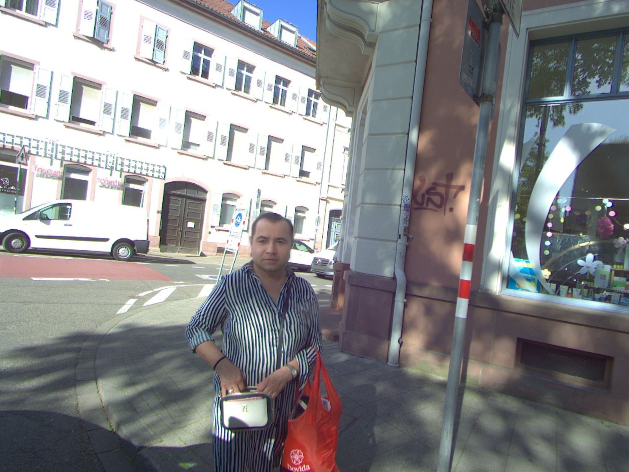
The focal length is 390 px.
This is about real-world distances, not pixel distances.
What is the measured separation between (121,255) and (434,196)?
42.1 ft

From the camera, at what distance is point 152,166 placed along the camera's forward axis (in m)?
19.5

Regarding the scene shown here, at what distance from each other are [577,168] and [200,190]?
19633mm

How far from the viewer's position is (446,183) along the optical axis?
417 cm

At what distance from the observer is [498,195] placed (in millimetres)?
3909

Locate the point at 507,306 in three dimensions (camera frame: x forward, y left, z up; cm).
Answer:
(371, -191, -67)

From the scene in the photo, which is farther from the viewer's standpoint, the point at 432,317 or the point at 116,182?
the point at 116,182

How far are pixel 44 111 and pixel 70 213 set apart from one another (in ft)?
21.6

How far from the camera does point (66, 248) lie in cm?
1330

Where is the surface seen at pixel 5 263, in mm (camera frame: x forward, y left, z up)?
(10002, 7596, -655)

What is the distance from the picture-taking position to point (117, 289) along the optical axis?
8.69m

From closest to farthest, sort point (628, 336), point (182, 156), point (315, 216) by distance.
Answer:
point (628, 336), point (182, 156), point (315, 216)

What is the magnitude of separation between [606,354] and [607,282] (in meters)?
0.75

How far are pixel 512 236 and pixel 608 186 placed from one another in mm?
8940

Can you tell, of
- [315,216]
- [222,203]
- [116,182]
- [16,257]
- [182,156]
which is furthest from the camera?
[315,216]

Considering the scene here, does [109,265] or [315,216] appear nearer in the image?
[109,265]

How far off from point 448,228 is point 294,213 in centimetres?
2024

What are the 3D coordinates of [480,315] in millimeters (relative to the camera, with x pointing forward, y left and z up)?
(3860, -1706, -785)

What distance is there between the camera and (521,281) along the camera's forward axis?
392 centimetres

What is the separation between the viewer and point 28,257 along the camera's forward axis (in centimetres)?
1225

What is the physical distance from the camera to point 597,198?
1217 centimetres

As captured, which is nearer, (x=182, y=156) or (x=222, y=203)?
(x=182, y=156)

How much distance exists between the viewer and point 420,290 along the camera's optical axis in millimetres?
4157
